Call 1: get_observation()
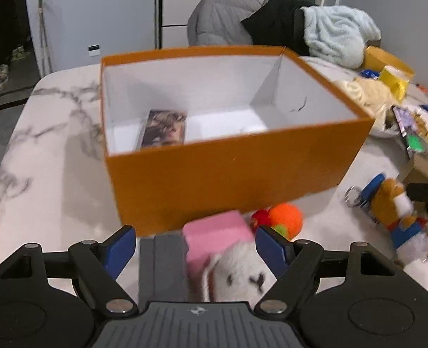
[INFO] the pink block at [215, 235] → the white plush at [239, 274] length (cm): 7.8
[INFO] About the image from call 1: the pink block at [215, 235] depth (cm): 25.3
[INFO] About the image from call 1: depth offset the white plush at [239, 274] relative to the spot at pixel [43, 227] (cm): -7.5
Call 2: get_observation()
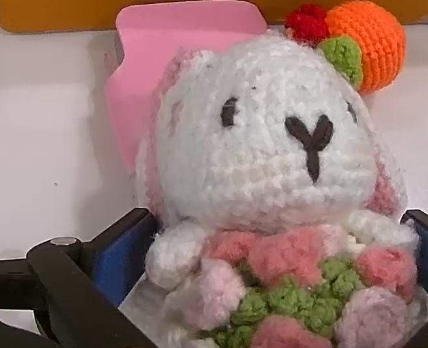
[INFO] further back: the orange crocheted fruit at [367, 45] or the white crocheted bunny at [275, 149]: orange crocheted fruit
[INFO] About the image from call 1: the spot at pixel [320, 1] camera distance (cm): 112.2
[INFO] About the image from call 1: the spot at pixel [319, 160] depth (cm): 27.5
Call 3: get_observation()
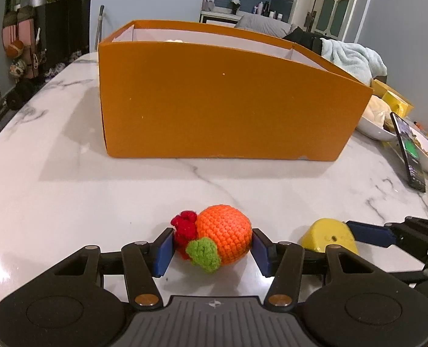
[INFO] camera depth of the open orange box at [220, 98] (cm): 19.3
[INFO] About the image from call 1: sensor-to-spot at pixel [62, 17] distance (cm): 133.1
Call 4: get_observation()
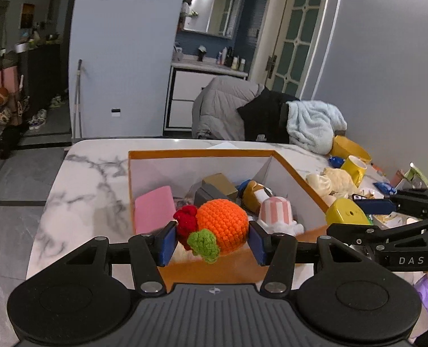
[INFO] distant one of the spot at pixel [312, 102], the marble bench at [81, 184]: spot at pixel [312, 102]
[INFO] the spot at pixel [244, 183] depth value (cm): 42.5
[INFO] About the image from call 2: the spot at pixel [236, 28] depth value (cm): 20.0
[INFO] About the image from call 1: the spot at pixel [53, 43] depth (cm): 143.1
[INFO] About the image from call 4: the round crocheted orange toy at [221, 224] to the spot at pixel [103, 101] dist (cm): 190.1
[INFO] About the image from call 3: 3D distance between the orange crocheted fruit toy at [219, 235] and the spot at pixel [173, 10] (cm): 191.3
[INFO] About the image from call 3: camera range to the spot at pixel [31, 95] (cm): 169.8
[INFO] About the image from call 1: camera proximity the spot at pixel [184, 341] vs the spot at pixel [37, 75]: spot at pixel [184, 341]
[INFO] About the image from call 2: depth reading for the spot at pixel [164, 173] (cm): 12.6
